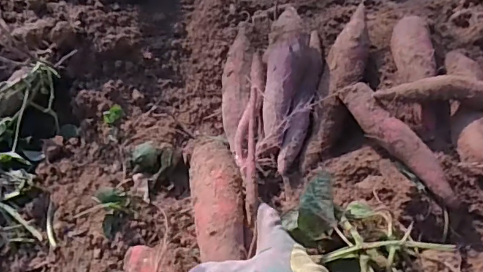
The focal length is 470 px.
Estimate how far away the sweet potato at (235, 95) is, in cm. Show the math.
Opposite edges: (243, 22), (231, 151)
True span ≈ 19.6 cm
Span in the image = √((243 − 231)² + (151 − 22)²) = 130 px
Distance = focal length × true span ÷ span in the image = 470 × 19.6 ÷ 130 = 70.9 cm
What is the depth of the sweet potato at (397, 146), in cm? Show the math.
Opposite edges: (342, 89), (459, 205)
True span ≈ 21.8 cm
Span in the image = √((459 − 342)² + (205 − 89)²) = 165 px
Distance = focal length × true span ÷ span in the image = 470 × 21.8 ÷ 165 = 62.1 cm
